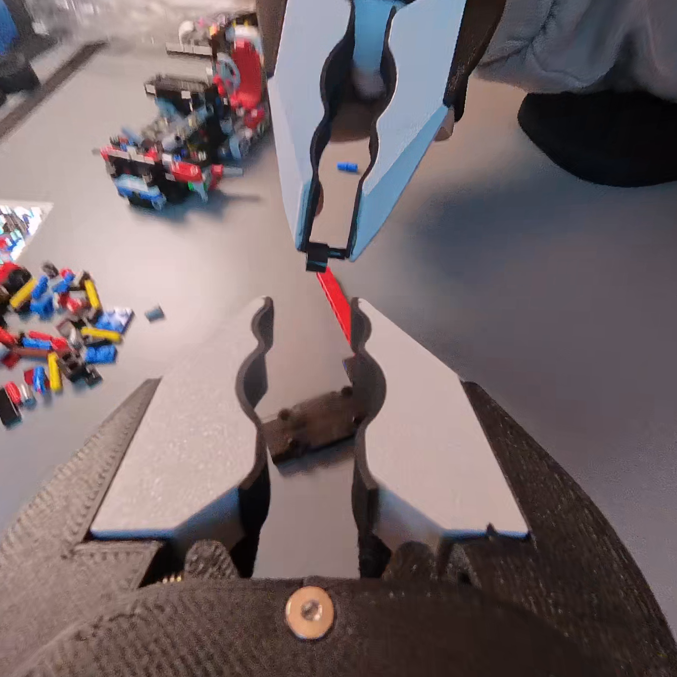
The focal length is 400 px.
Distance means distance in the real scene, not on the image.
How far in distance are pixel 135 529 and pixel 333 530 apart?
123 mm

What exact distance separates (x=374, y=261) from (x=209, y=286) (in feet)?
0.343

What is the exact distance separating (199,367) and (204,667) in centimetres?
6.3

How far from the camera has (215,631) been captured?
0.155 ft

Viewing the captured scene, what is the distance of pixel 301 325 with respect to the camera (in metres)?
0.227

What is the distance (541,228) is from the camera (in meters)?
0.262

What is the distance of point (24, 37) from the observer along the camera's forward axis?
0.421m

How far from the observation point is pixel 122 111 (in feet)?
1.200

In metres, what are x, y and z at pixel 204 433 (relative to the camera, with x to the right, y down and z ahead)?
(-0.027, 0.019, 0.078)

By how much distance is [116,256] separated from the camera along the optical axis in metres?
0.261

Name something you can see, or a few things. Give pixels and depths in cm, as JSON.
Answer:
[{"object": "part-built car chassis", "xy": [193, 128], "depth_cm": 28.4}, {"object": "long red beam", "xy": [335, 302], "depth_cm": 22.6}]

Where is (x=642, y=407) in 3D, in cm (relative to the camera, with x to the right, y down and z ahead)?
(14.1, 3.3, 19.6)

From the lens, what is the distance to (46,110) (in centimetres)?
37.4

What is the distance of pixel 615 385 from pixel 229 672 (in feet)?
0.708

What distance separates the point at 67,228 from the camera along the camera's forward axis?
0.278m
